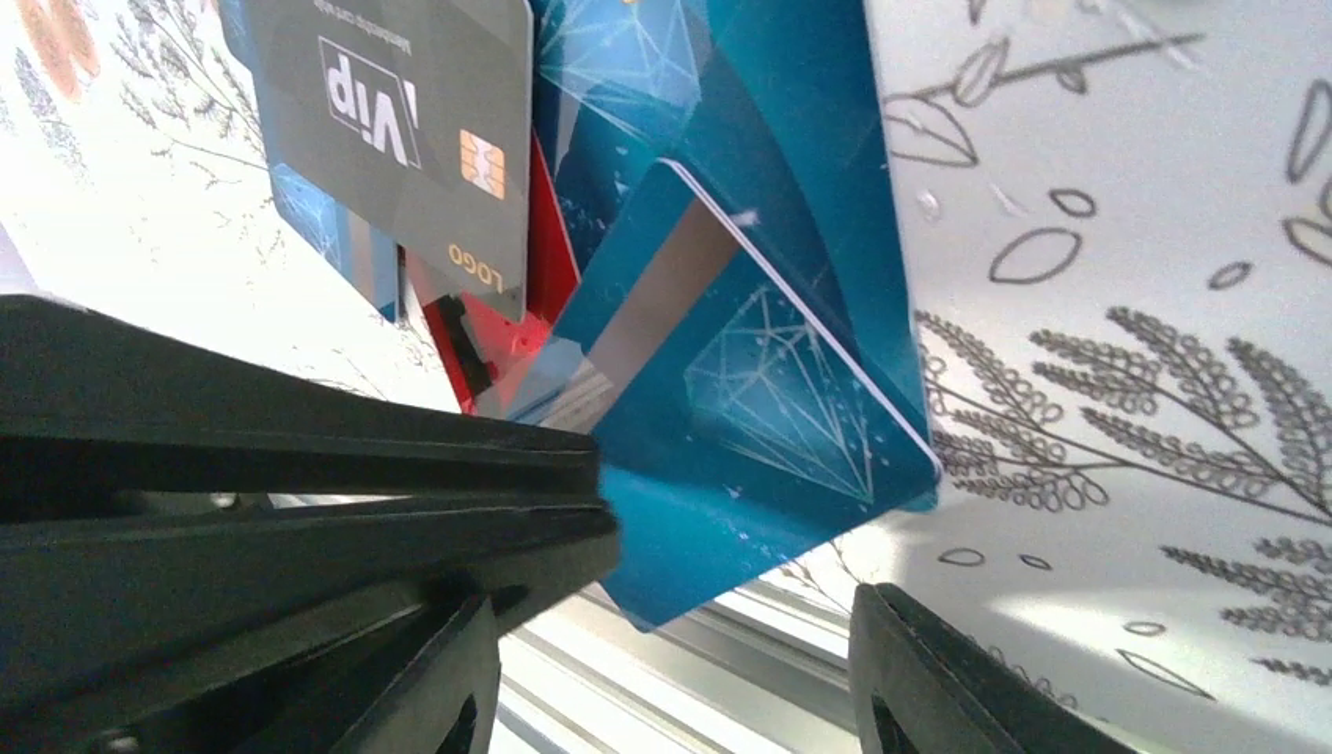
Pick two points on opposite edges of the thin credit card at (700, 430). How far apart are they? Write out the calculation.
Actual span: about 5.4 cm
Edge pixels: (583, 277), (796, 555)
Span in the image = sqrt((796 - 583)^2 + (555 - 277)^2) = 350 px
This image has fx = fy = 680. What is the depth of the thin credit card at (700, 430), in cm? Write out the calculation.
Depth = focal length * actual span / span in the image = 680 * 5.4 / 350 = 10.5 cm
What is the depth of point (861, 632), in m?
0.092
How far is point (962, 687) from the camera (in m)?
0.063
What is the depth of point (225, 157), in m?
0.184
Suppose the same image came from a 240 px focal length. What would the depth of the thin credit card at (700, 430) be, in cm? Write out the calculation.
Depth = focal length * actual span / span in the image = 240 * 5.4 / 350 = 3.7 cm
